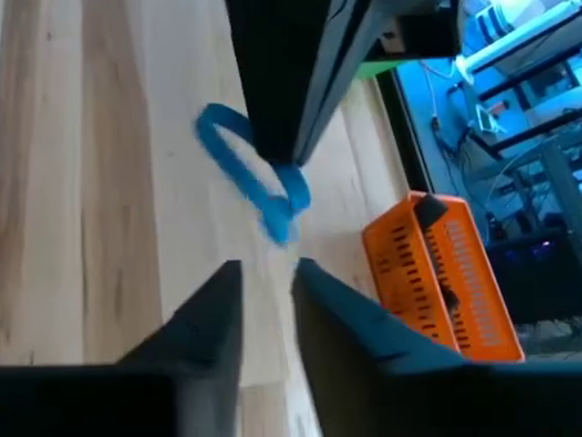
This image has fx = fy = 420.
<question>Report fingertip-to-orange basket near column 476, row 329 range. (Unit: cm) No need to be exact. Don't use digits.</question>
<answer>Thirty-five centimetres.</answer>
